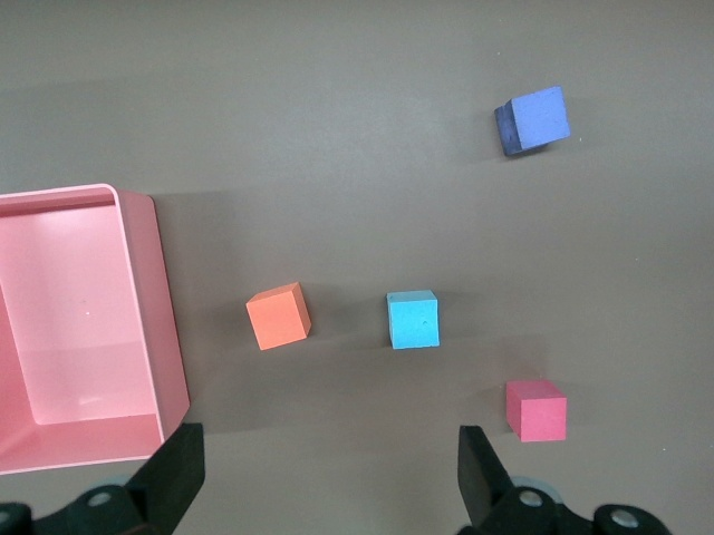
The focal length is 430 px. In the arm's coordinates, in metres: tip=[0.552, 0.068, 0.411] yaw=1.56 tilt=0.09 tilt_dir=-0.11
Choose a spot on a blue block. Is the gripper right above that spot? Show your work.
Blue block: pixel (413, 309)
Going straight down, the gripper lands at: (355, 263)
Gap right in the picture ≈ 0.070 m
Gap up in the picture ≈ -0.047 m
Picture right, in the arm's axes = (cos(yaw), sin(yaw)) = (cos(1.56), sin(1.56)) = (0.011, 1.000)
Picture up, in the arm's axes = (-sin(yaw), cos(yaw)) = (-1.000, 0.011)
Move = gap right × picture right + gap up × picture up = 0.070 × (0.011, 1.000) + (-0.047) × (-1.000, 0.011) = (0.048, 0.069) m
Goal = tip + move = (0.552, 0.068) + (0.048, 0.069) = (0.600, 0.137) m
Length of the move = √(0.048² + 0.069²) = 0.084 m
Lined up (within 0.02 m)? 0.084 ≥ 0.02, so no
